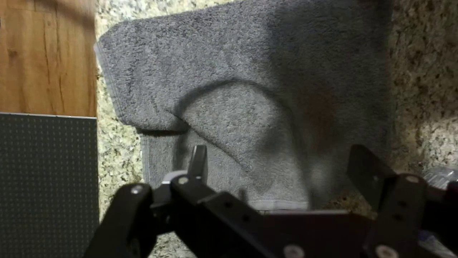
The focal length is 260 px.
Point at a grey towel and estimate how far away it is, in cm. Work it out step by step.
Location: (250, 77)
Edges: (114, 104), (388, 104)
Apparent size = 388 - 114 = 274 px
True size: about 38.8 cm
Depth = focal length * true size / apparent size = 260 * 38.8 / 274 = 36.8 cm
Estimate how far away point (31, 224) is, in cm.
124.5
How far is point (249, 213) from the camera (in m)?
0.088
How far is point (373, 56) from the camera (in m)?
0.389
